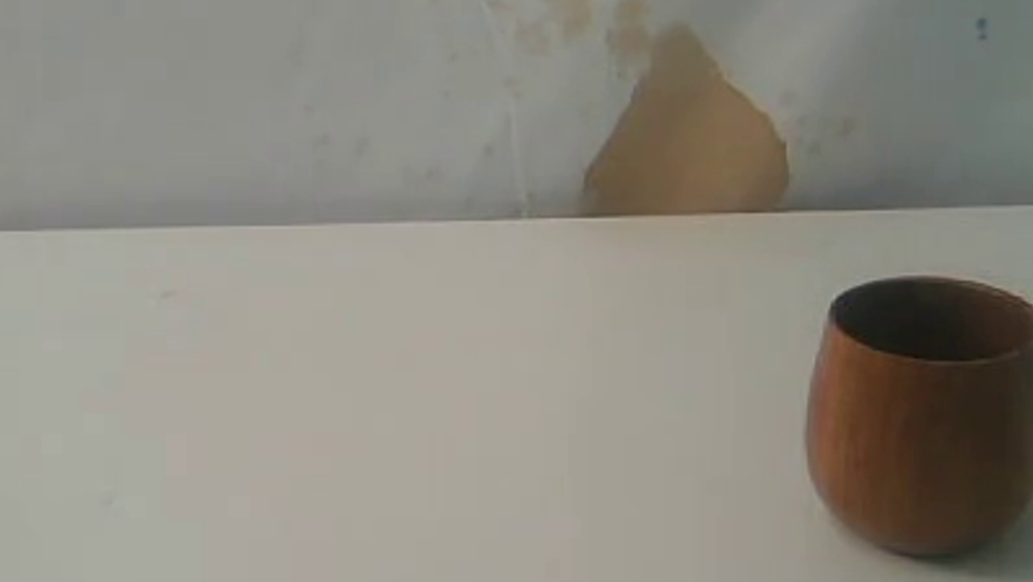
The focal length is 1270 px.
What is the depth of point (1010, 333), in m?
0.410
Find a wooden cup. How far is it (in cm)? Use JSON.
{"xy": [930, 375], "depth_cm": 38.1}
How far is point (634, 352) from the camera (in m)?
0.568
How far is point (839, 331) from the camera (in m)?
0.401
